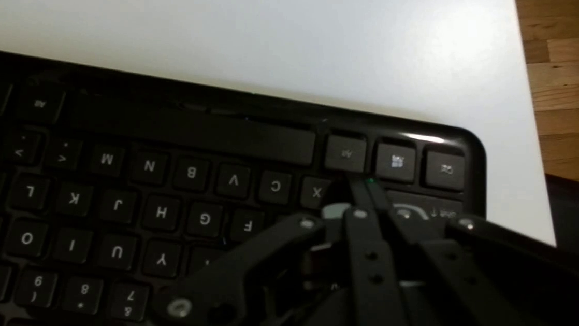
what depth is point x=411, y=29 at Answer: 20.5 centimeters
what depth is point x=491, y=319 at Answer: 7.5 centimeters
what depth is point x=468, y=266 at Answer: 9.5 centimeters
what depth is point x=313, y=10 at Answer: 20.3 centimeters
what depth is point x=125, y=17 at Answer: 19.7 centimeters
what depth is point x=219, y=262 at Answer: 10.2 centimeters
